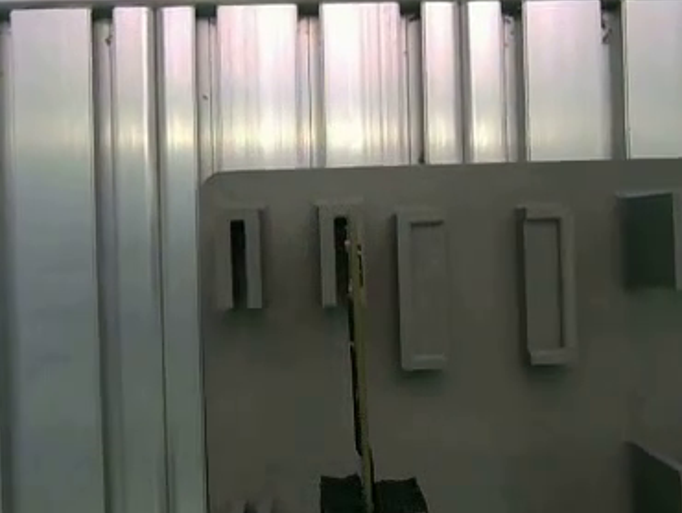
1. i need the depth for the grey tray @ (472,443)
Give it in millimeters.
roughly 280mm
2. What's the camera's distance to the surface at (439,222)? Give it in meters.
roughly 0.267m
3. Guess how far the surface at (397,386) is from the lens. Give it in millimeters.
roughly 277mm
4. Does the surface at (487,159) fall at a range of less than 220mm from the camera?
no
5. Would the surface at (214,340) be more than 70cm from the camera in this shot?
no
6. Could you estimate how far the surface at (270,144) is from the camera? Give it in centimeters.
roughly 28.1cm
